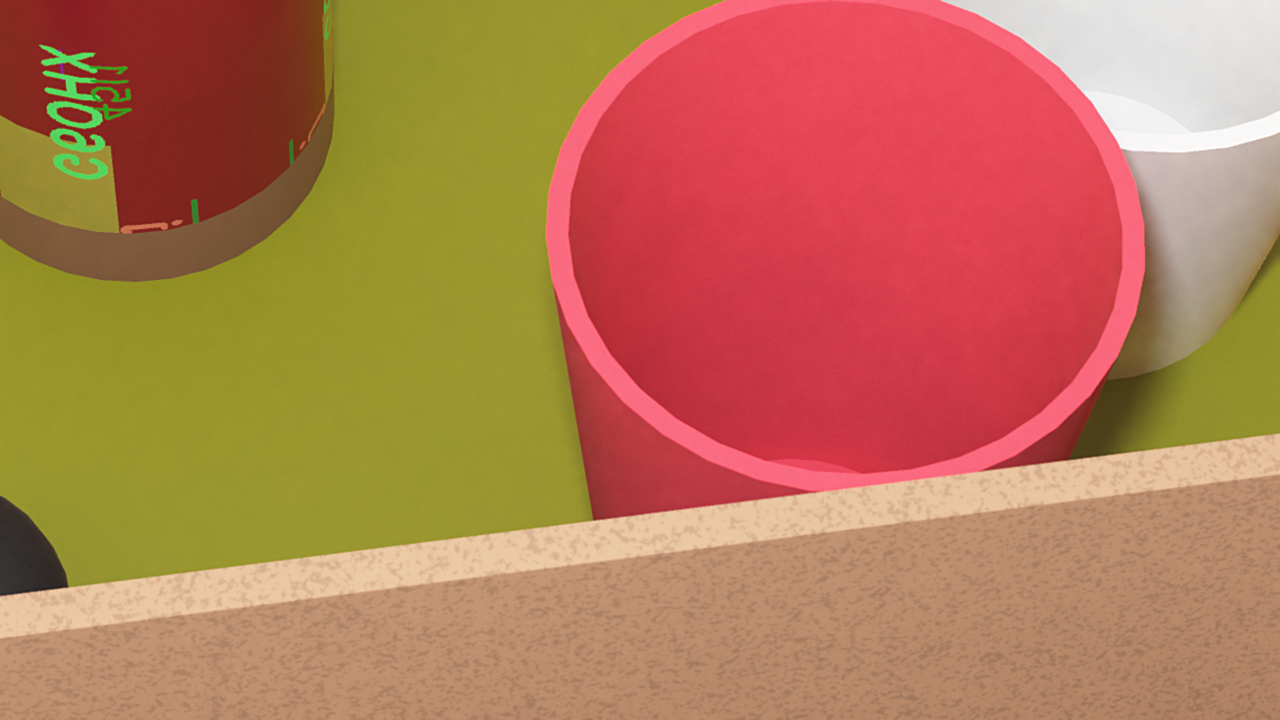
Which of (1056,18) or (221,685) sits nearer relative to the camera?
(221,685)

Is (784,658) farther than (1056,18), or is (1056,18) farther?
(1056,18)

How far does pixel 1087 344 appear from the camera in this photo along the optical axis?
0.699 m

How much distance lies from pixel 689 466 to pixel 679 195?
6.7 cm

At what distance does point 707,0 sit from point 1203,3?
0.087 metres

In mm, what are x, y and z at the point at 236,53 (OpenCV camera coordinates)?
(-61, -47, 761)

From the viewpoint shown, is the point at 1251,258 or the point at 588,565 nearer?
the point at 588,565

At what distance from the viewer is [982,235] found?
728mm

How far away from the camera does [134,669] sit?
0.596m

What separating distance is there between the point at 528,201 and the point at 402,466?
0.054 metres

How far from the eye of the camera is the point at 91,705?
0.602 m

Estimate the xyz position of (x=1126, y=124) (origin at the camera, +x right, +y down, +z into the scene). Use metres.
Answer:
(0.080, -0.039, 0.824)

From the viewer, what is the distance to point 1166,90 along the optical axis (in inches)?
32.31

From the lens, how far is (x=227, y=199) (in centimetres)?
79.3

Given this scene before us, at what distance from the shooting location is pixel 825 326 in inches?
29.97

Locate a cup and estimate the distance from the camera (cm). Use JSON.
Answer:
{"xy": [835, 255], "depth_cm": 74.7}

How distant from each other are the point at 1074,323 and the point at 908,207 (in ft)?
0.124

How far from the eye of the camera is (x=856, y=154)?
0.728 meters
